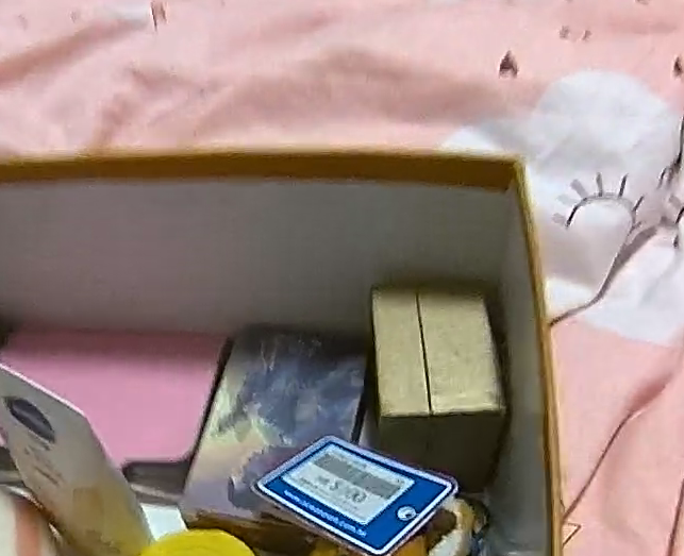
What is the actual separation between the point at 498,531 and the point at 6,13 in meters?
0.518

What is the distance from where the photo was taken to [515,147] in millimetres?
395

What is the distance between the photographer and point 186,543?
27.1 centimetres

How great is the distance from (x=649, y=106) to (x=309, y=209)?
0.741 feet

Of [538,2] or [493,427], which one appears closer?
[493,427]

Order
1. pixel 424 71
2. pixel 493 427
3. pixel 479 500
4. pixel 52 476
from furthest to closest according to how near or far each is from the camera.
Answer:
pixel 424 71
pixel 479 500
pixel 493 427
pixel 52 476

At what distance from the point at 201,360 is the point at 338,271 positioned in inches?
2.82

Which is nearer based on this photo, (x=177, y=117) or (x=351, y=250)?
(x=351, y=250)

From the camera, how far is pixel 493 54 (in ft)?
1.337

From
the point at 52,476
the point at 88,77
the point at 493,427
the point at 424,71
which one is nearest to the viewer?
the point at 52,476

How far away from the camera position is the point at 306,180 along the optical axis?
0.894 feet

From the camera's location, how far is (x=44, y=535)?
24.9 cm

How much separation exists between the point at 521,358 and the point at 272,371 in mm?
111

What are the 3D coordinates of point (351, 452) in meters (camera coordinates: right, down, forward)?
(0.004, 0.059, 0.267)

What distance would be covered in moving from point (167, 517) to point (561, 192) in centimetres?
24.1

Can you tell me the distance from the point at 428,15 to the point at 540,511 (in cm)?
32.1

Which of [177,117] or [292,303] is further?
[177,117]

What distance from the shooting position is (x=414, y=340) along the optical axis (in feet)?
0.927

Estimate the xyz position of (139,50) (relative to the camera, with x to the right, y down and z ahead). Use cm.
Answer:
(-11.7, -14.2, 46.3)

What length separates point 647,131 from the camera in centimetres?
39.4

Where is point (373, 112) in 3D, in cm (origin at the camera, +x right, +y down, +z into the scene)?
(1.9, -8.7, 41.1)

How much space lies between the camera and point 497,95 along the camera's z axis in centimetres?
39.8

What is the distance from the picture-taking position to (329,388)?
312 mm
